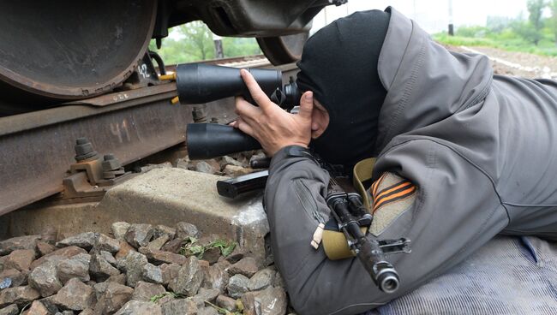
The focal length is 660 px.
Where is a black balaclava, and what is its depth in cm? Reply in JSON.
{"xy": [347, 84], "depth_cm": 124.6}
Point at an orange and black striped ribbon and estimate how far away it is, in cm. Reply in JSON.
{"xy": [391, 193], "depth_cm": 114.7}
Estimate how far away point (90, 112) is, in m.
1.71
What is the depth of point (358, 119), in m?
1.28
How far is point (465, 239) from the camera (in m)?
1.12
